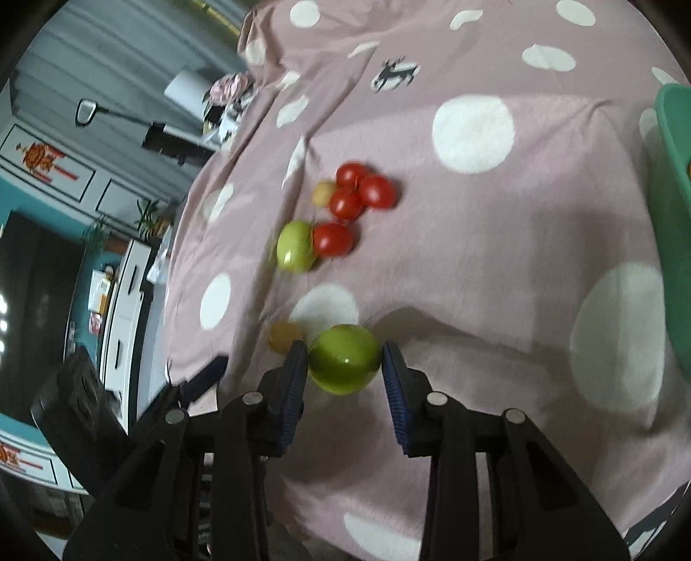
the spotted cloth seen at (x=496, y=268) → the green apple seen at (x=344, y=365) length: 103mm
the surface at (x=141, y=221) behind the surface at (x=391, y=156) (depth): 1467mm
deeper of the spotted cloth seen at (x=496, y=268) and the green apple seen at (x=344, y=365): The spotted cloth
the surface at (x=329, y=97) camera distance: 304mm
